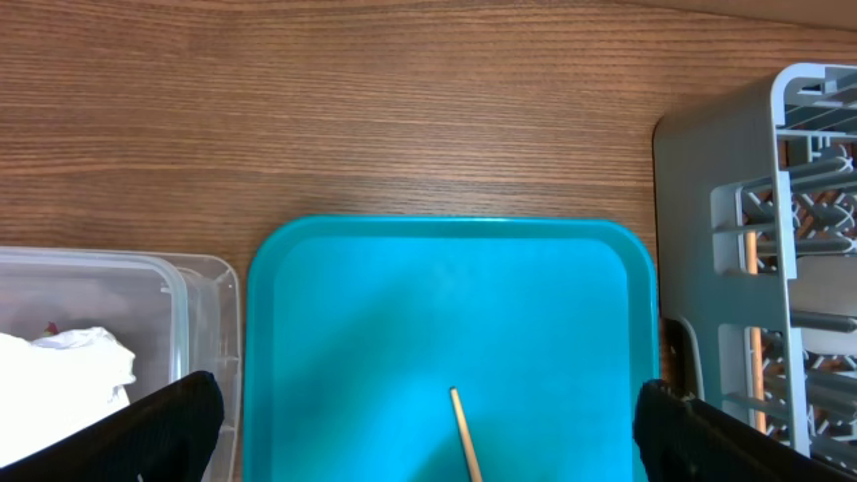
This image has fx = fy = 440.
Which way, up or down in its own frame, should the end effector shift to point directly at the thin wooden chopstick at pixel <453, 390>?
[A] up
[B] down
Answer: [B]
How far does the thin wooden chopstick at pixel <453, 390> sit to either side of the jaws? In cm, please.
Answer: Right: 1.8 centimeters
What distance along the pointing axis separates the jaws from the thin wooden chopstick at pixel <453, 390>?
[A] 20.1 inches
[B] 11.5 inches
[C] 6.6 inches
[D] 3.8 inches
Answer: [C]
